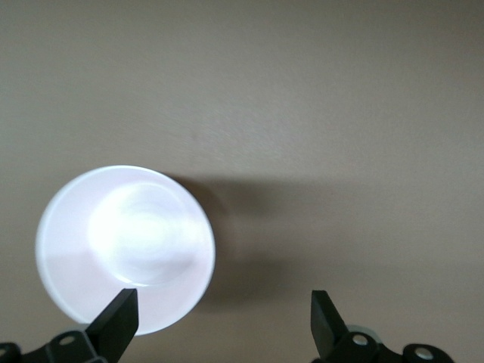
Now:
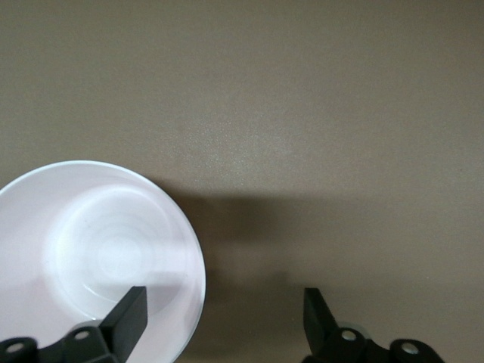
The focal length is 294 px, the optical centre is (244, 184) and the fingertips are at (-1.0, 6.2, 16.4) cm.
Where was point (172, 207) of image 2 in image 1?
[188, 198]
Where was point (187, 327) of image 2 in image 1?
[198, 291]
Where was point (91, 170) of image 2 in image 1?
[122, 172]
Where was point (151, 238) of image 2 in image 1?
[171, 222]
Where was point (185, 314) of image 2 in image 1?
[195, 281]
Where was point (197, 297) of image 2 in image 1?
[205, 269]
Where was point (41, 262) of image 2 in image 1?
[88, 239]
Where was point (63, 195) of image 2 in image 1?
[104, 190]
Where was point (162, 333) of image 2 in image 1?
[178, 294]
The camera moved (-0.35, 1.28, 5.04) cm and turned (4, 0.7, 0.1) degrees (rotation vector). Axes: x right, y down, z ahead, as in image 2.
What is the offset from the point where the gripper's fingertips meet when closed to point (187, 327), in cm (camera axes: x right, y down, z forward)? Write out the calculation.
In image 1: (198, 291)
Lens distortion: small, but the point shifts too little to triangulate reliably
Depth ~ 15.3 cm
Right of the camera = (x - centre x) * depth / focal length = (187 - 244) * 15.3 / 294 = -3.0 cm
Down from the camera = (y - centre y) * depth / focal length = (327 - 184) * 15.3 / 294 = 7.4 cm
From the fingertips = (right, down, depth) - fingertips = (-3.0, 7.4, 15.3) - (-1.0, 6.2, 16.4) = (-2.0, 1.2, -1.1) cm
Between the fingers? maybe
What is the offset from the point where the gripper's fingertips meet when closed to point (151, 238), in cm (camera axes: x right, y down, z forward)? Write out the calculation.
In image 1: (171, 222)
Lens distortion: small
With the camera's turn undone = (171, 222) rotated by (-4, -0.7, -0.1) degrees = (166, 243)
Parallax in x = 166 - 151 = 15 px
Pixels from centre = 166 - 244 = -78 px
Depth = (focal length * move right - pixels from centre * move ahead) / parallax = (294 * (-0.35) - (-78) * 5.04) / 15 = (-102.9 - (-393.12)) / 15 = 290.22 / 15 = 19.3 cm
Right of the camera = (x - centre x) * depth / focal length = (151 - 244) * 19.3 / 294 = -6.1 cm
Down from the camera = (y - centre y) * depth / focal length = (238 - 184) * 19.3 / 294 = 3.5 cm
From the fingertips = (right, down, depth) - fingertips = (-6.1, 3.5, 19.3) - (-1.0, 6.2, 16.4) = (-5.1, -2.7, 2.9) cm
Between the fingers? no
